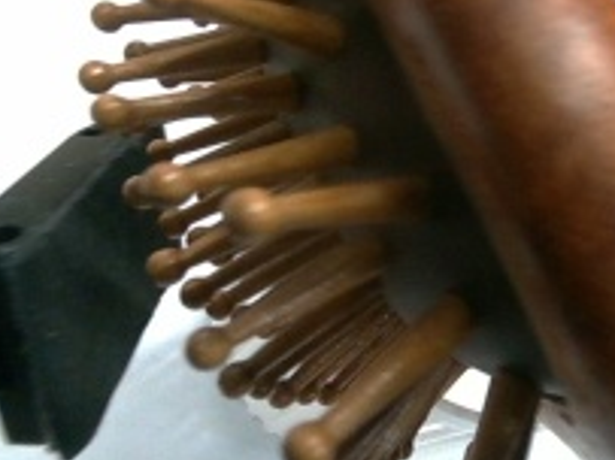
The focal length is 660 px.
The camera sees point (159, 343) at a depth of 20.5 cm.
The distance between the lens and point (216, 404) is 20.5 cm.
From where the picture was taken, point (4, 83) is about 22.0 cm away.
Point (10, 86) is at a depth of 22.0 cm.
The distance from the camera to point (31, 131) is 21.7 cm.
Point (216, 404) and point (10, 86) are 11.9 cm apart.
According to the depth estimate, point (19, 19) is 23.2 cm from the camera.
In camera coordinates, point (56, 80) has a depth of 22.8 cm.
